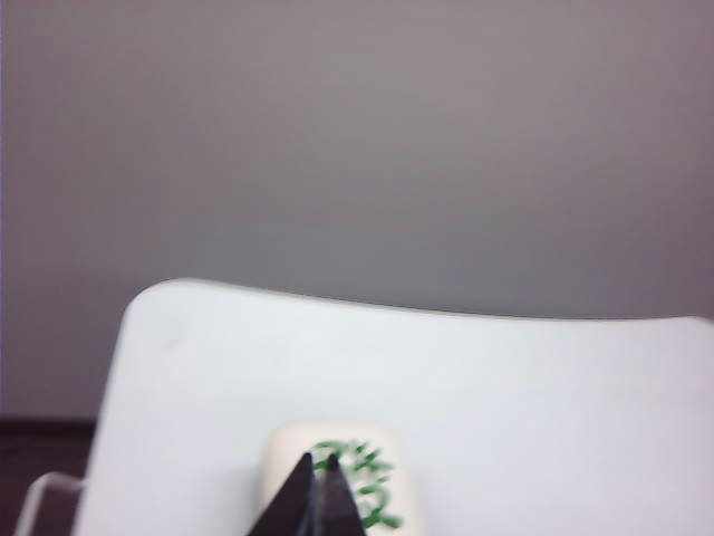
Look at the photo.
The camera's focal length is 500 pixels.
Query: Checking: how far is the foam mahjong at (379, 475) from my camera right now in cm?
Result: Approximately 28.2 cm
Query: Checking: how far is the spot at (659, 472) from my camera right now in cm?
Result: Approximately 42.1 cm
Query: Checking: how far is the spot at (172, 455) from my camera right now in cm?
Result: Approximately 32.8 cm
Query: Checking: how far is the spot at (41, 411) from my camera right now in cm?
Result: Approximately 99.0 cm
Query: Checking: how far is the spot at (561, 514) from my camera right now in cm?
Result: Approximately 36.3 cm
Query: Checking: how far is the spot at (325, 351) from my camera right now in cm?
Result: Approximately 45.0 cm
Query: From this vantage point, how far off is the spot at (324, 172) in cm?
Result: Approximately 76.3 cm
Query: Please report the distance between the lens and the spot at (415, 303). [cm]
Result: Approximately 96.3 cm
